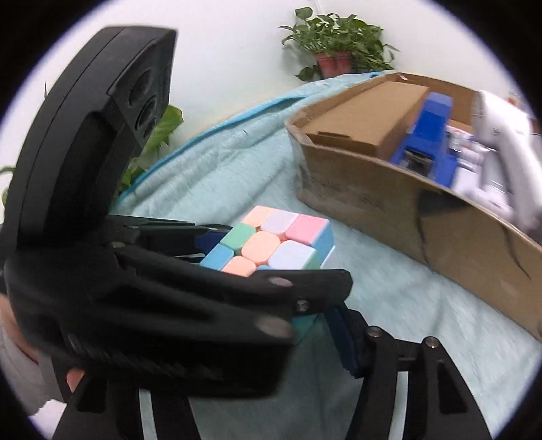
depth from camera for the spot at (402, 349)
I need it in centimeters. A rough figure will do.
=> 7 centimeters.
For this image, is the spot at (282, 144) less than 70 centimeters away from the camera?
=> Yes
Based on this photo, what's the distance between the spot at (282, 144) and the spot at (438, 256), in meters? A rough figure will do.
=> approx 0.30 meters
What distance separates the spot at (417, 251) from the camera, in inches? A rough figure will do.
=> Somewhere near 5 inches.
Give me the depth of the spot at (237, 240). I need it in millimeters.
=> 105 millimeters from the camera.
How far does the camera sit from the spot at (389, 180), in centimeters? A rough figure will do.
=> Roughly 11 centimeters from the viewpoint.
